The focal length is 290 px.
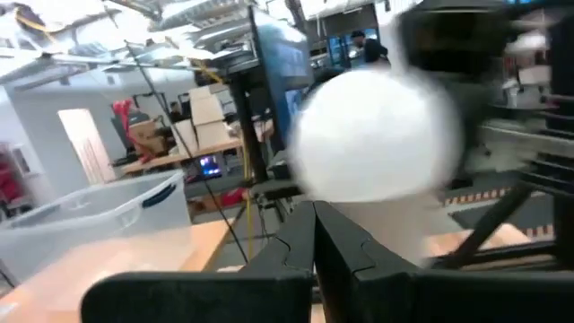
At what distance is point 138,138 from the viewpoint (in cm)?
227.1

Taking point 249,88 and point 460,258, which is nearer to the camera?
point 460,258

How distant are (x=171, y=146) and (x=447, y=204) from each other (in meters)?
2.19

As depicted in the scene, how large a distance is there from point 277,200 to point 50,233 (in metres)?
0.59

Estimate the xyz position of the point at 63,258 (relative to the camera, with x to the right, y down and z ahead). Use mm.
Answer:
(-525, 220, 667)

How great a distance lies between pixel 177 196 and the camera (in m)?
0.81

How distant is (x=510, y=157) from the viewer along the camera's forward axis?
210 mm

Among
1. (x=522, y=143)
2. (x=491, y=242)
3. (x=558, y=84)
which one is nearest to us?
(x=522, y=143)

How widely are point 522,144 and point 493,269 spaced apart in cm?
46.2

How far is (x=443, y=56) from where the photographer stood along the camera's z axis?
0.703 feet

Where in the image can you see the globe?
[377,135]

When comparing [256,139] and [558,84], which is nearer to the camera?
[558,84]

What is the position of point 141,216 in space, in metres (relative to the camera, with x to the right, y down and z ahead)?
(-0.348, 0.123, 0.677)

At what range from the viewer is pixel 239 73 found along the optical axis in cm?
93.9

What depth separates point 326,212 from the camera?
0.300 feet

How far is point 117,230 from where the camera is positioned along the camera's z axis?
2.031 feet

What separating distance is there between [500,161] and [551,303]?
21.7 cm

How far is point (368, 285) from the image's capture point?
51mm
